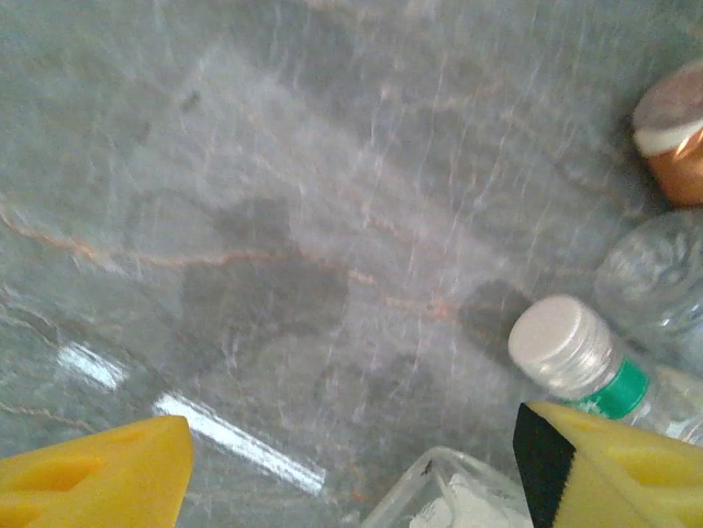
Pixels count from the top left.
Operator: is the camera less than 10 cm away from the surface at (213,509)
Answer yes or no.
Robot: No.
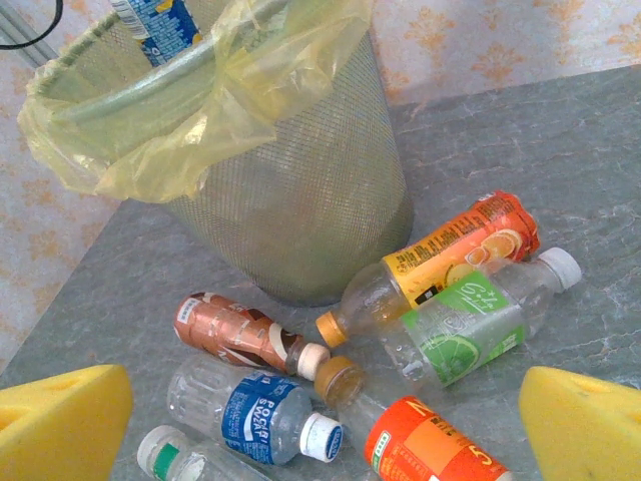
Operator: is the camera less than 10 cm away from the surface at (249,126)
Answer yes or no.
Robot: No.
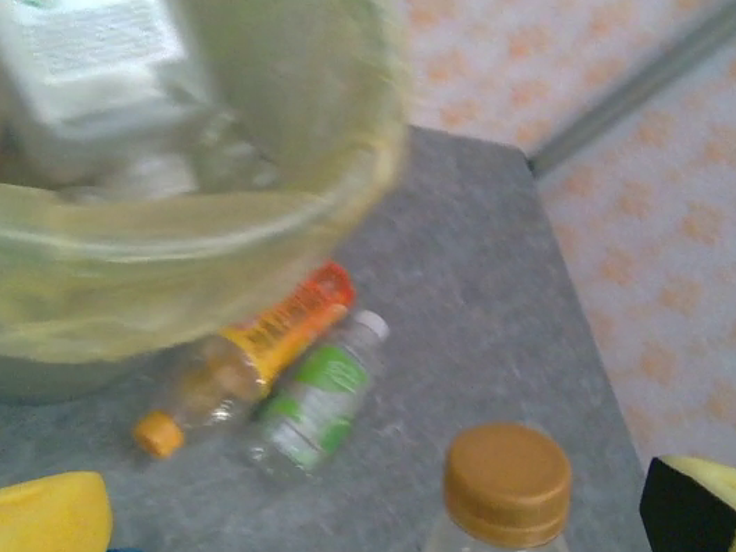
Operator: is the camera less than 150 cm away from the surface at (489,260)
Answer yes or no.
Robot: Yes.
